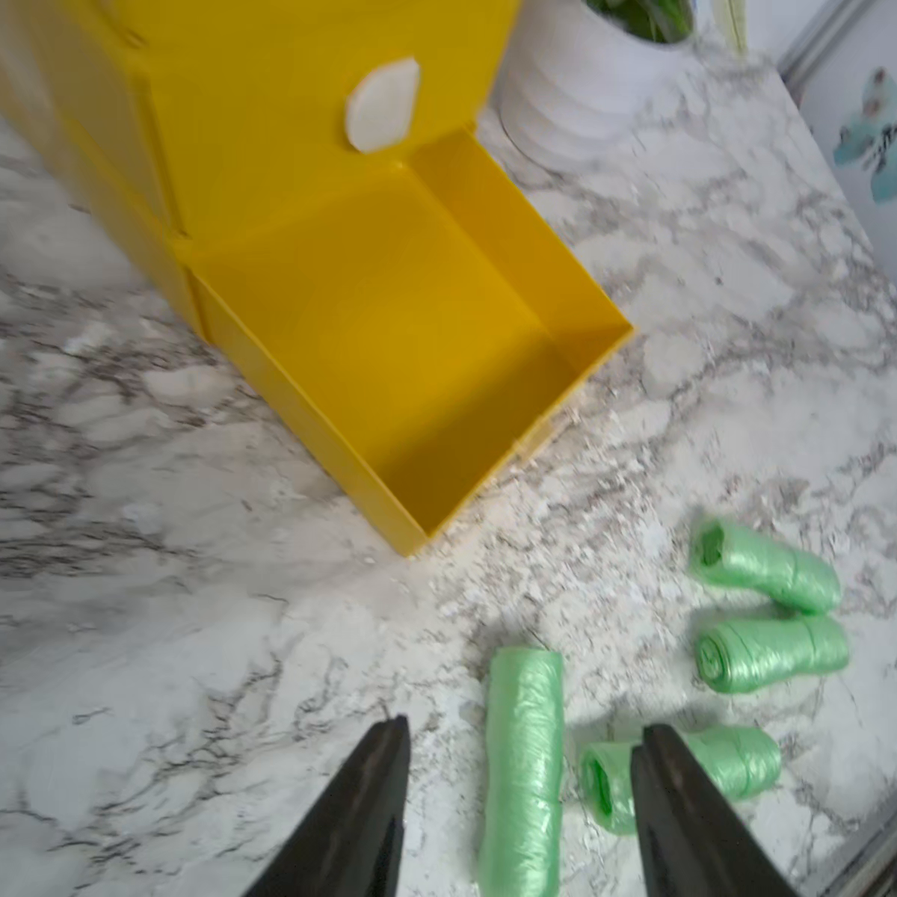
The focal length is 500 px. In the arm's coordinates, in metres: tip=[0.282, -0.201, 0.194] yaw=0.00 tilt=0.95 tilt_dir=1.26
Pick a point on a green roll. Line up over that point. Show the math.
Green roll: at (516, 848)
Where the gripper would land: (373, 715)
Offset right in the picture: about 0.063 m
Offset up in the picture: about -0.049 m
Picture right, in the arm's axes = (cos(yaw), sin(yaw)) = (cos(0.00), sin(0.00)) = (1.000, 0.000)
Picture up, in the arm's axes = (-sin(yaw), cos(yaw)) = (0.000, 1.000)
Move = offset right * picture right + offset up * picture up = 0.063 * (1.000, 0.000) + (-0.049) * (0.000, 1.000) = (0.063, -0.049) m
Goal = tip + move = (0.282, -0.201) + (0.063, -0.049) = (0.345, -0.250) m
Length of the move = sqrt(0.063^2 + (-0.049)^2) = 0.080 m
Lined up before the move (within 0.02 m)? 0.080 >= 0.02, so no
